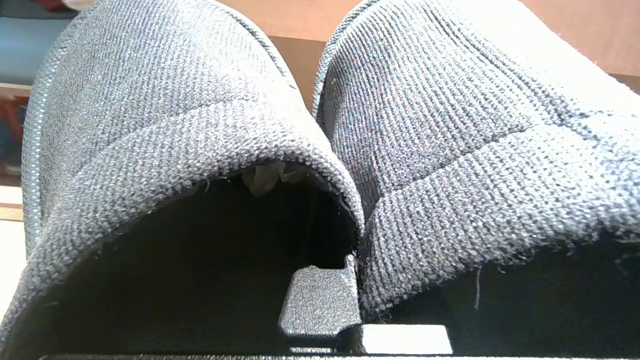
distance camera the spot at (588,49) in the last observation About 65.9 cm
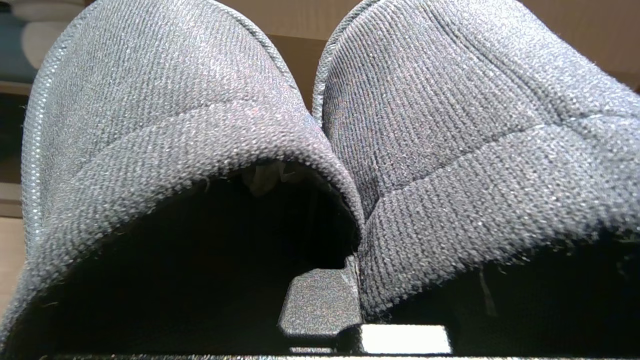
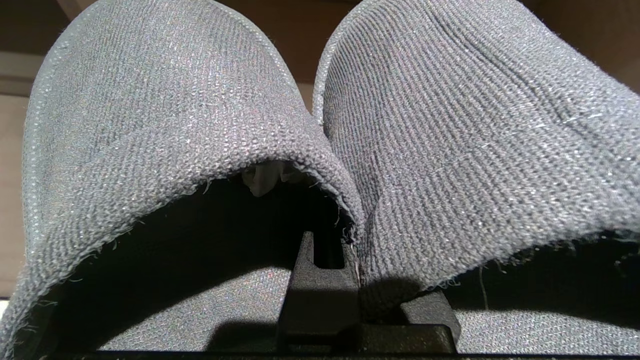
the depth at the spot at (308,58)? About 89.4 cm
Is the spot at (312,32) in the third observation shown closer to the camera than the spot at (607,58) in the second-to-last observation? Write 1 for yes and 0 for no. 0
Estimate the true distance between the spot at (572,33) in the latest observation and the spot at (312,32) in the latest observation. About 73.4 cm
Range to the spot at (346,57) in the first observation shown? About 12.0 cm
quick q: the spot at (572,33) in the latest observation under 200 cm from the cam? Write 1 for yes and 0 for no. 1
